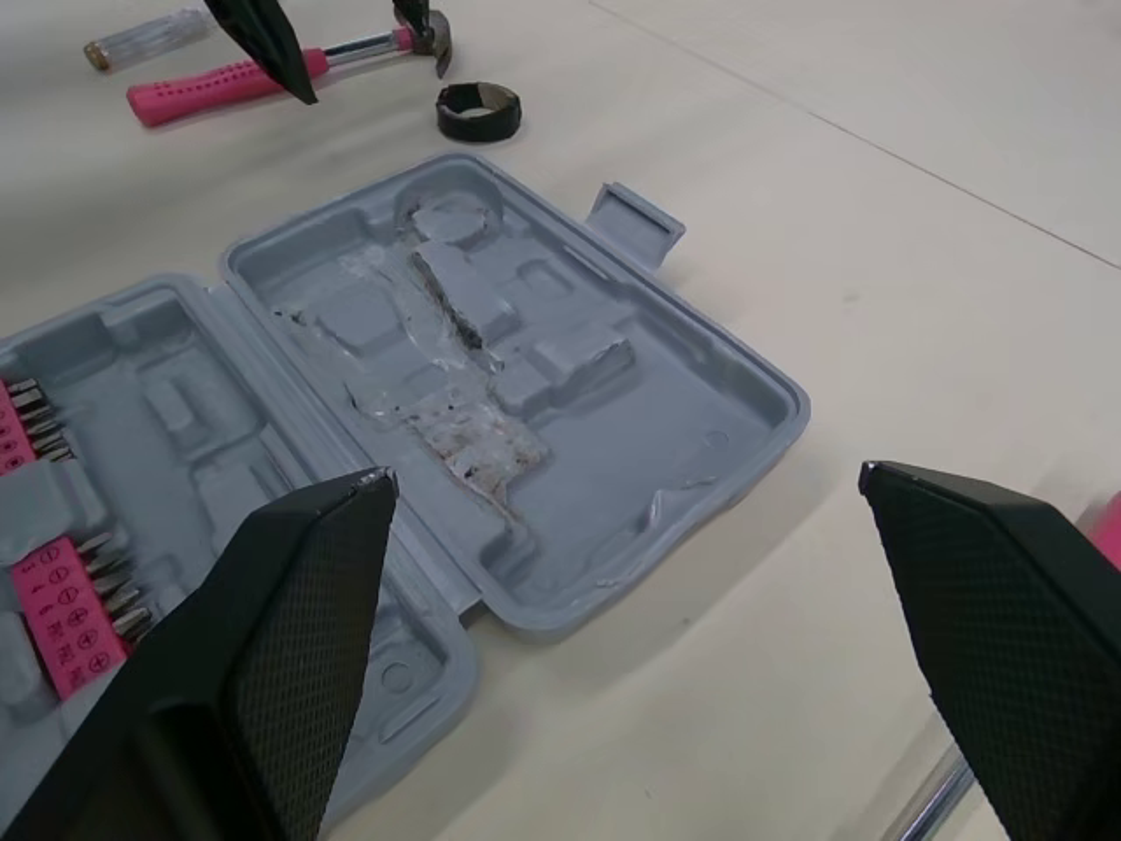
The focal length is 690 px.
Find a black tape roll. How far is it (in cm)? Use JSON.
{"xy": [500, 123], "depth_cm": 35.0}
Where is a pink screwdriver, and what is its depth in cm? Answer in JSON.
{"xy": [158, 104], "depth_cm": 35.3}
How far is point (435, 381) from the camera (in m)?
0.24
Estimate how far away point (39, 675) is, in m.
0.17
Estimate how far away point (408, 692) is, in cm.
16.9
